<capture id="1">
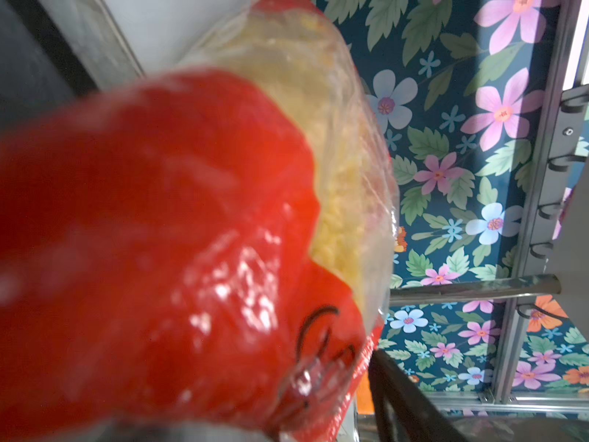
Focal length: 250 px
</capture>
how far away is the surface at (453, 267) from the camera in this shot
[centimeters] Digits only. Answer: 53.8
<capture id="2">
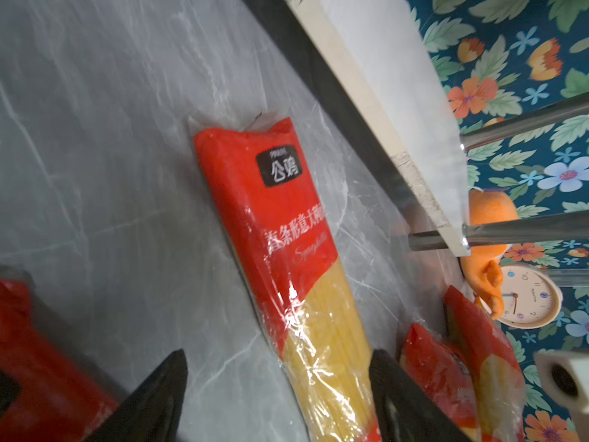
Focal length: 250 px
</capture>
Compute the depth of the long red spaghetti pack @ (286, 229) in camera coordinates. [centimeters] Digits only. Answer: 15.3
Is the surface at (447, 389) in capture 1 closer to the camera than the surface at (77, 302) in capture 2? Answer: no
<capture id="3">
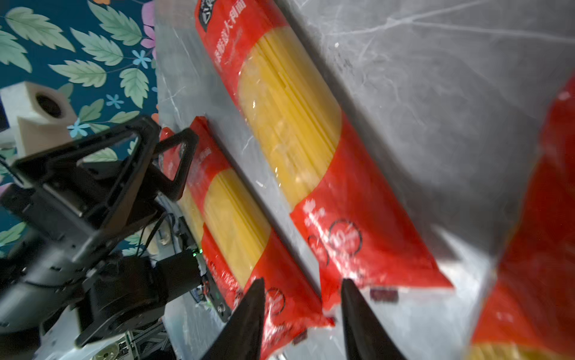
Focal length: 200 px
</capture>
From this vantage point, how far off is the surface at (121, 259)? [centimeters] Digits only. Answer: 27.9
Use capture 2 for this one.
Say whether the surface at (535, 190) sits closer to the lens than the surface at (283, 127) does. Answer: no
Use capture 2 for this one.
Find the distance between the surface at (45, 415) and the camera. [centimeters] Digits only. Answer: 7.5
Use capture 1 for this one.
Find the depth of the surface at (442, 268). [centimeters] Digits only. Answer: 54.3
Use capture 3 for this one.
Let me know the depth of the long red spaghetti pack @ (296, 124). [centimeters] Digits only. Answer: 13.5
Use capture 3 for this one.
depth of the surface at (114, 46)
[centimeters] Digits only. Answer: 39.8
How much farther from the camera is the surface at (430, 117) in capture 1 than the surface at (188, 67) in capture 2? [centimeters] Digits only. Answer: 23.3
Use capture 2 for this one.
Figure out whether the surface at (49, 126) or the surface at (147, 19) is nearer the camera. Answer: surface at (49, 126)
